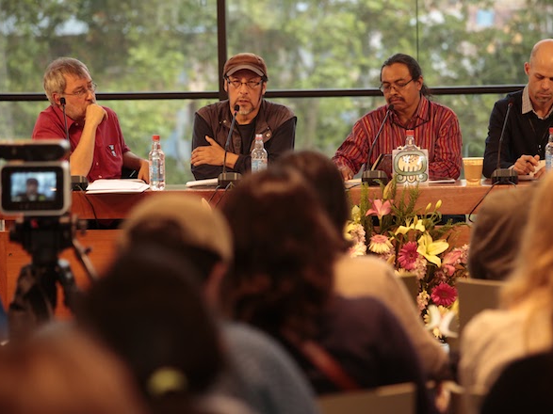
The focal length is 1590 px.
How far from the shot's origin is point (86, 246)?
651 cm

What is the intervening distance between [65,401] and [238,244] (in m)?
1.64

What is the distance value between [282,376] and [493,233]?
7.26 ft

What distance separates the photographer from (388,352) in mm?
2894

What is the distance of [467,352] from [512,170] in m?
3.90

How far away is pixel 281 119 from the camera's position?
25.9 ft

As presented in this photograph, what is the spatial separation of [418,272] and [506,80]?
14.4 feet

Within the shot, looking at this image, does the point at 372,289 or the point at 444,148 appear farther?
the point at 444,148

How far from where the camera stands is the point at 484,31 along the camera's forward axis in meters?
10.3

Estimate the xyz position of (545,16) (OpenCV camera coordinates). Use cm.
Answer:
(174, -123, 1026)

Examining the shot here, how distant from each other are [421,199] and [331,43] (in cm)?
385

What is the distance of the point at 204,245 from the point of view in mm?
2456

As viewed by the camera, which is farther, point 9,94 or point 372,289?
point 9,94

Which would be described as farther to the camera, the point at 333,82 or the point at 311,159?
the point at 333,82

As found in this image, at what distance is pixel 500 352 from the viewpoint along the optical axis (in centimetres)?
286

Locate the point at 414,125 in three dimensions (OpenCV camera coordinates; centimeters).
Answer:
(70, -42, 809)

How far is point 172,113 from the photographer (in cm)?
1047

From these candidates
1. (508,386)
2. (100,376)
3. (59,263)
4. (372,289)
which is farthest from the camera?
(59,263)

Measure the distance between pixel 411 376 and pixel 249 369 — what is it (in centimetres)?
77

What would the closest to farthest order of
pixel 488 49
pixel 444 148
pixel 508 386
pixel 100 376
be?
1. pixel 100 376
2. pixel 508 386
3. pixel 444 148
4. pixel 488 49

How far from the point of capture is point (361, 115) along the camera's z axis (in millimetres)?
10357

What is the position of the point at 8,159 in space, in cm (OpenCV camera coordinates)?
(-71, -13, 418)

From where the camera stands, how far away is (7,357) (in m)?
1.15
